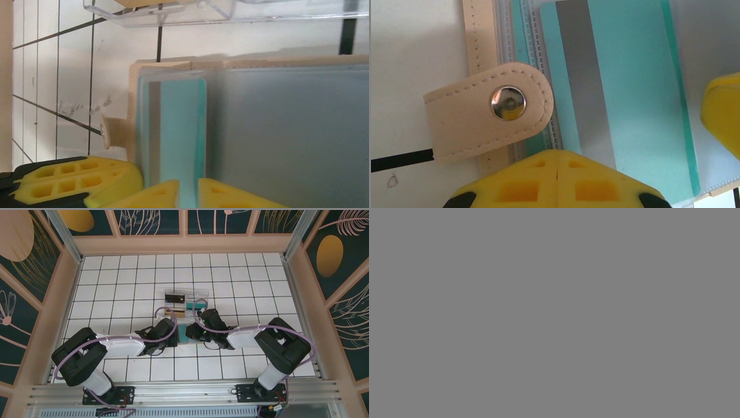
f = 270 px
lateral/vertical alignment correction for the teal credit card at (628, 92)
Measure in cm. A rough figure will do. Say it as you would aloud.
Three centimetres to the right, two centimetres up
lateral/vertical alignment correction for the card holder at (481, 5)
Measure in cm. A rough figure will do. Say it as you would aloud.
Three centimetres to the left, five centimetres up
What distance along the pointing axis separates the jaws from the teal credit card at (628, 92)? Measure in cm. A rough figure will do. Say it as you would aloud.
Two centimetres
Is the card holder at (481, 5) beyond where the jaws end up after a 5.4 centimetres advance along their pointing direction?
Nope
